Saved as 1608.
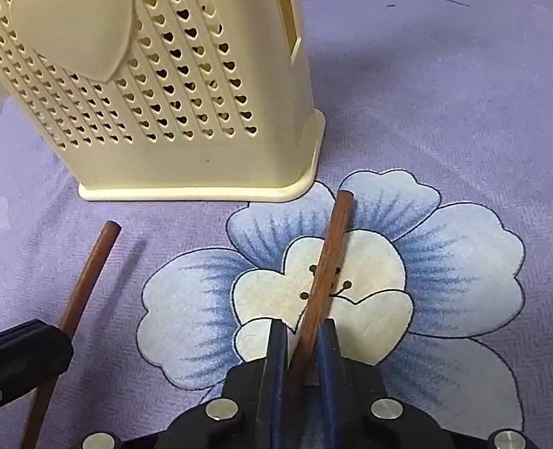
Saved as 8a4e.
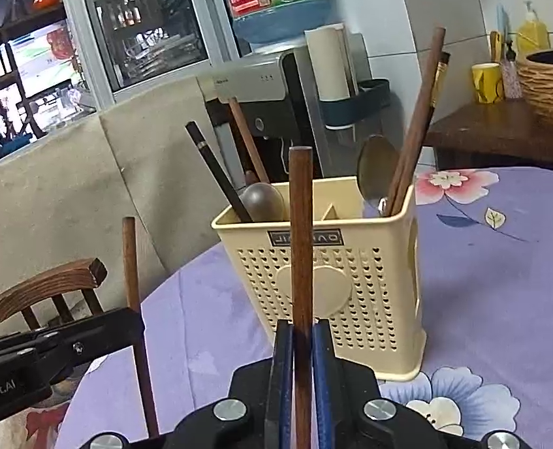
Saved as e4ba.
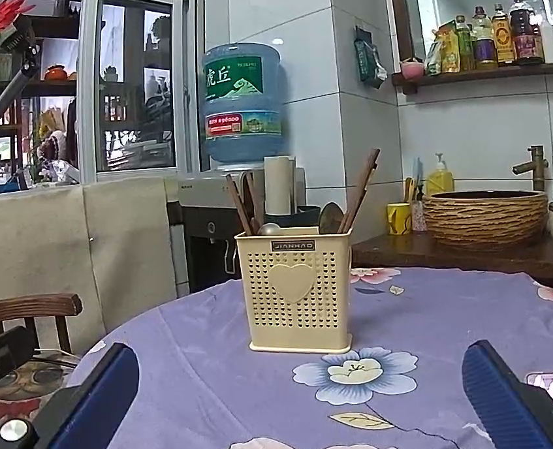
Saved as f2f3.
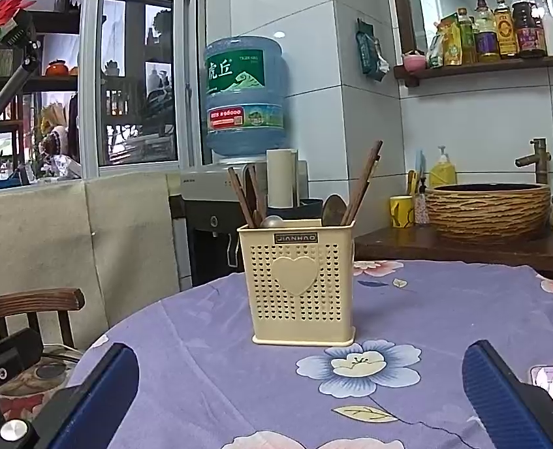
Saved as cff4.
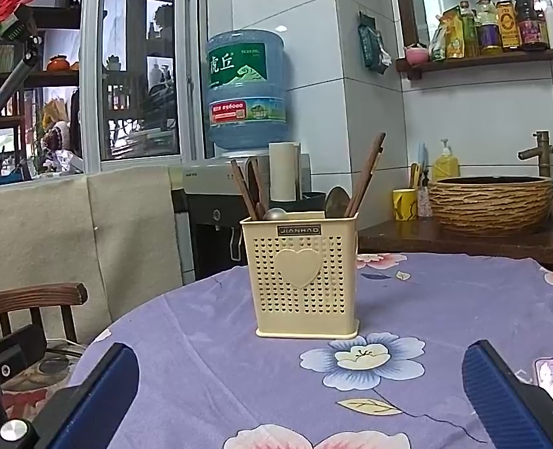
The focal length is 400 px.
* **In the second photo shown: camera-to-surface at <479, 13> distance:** 97.3 centimeters
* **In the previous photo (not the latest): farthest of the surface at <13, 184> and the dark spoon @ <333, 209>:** the surface at <13, 184>
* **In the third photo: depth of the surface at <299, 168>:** 132.9 centimeters
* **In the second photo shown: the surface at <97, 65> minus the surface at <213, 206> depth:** -25.8 centimeters
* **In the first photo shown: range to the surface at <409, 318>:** 12.5 centimeters
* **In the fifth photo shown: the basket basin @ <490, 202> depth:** 90.0 centimeters
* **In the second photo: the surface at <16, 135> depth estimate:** 94.6 centimeters
